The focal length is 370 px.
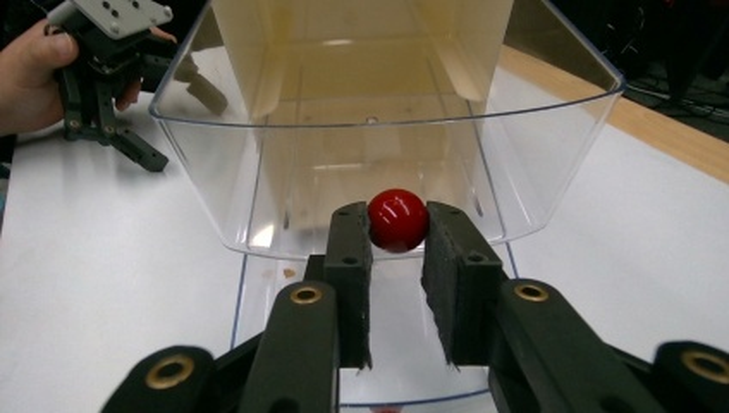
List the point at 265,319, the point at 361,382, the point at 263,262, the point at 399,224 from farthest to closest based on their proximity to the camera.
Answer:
the point at 263,262
the point at 265,319
the point at 361,382
the point at 399,224

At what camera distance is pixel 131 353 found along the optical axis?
213mm

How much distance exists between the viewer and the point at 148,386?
5.4 centimetres

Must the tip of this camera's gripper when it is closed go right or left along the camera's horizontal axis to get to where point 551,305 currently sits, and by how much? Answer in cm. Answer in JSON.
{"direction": "right", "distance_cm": 2.4}

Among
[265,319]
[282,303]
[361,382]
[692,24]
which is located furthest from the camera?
[692,24]

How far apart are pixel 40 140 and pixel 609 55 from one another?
2.04 metres

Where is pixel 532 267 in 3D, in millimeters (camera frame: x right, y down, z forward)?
(112, 40, 247)

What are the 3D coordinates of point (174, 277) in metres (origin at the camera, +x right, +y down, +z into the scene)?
(-0.127, 0.047, 0.250)

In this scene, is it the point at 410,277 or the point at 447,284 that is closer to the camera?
the point at 447,284

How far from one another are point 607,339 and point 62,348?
1.034ft

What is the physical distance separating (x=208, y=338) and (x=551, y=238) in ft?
0.77

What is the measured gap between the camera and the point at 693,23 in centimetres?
149.2

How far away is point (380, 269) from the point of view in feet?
0.81

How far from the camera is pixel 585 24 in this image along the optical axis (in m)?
1.50

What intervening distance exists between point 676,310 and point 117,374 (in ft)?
1.07

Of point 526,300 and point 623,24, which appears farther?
point 623,24

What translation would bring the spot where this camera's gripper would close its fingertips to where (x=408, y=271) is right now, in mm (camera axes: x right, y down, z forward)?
(21, 34, 134)

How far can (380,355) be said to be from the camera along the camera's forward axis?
20.9 cm

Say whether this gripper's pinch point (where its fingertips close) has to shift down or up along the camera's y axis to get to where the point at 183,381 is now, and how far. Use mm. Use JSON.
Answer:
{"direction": "down", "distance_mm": 18}

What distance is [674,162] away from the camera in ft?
1.04

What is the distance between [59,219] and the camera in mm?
291

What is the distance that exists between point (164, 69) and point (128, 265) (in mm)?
198

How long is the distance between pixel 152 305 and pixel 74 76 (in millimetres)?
200

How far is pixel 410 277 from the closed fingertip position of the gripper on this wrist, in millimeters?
138

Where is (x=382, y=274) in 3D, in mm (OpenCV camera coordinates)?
(13, 44, 246)

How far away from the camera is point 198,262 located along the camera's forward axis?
258mm

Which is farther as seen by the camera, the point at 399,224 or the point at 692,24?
the point at 692,24
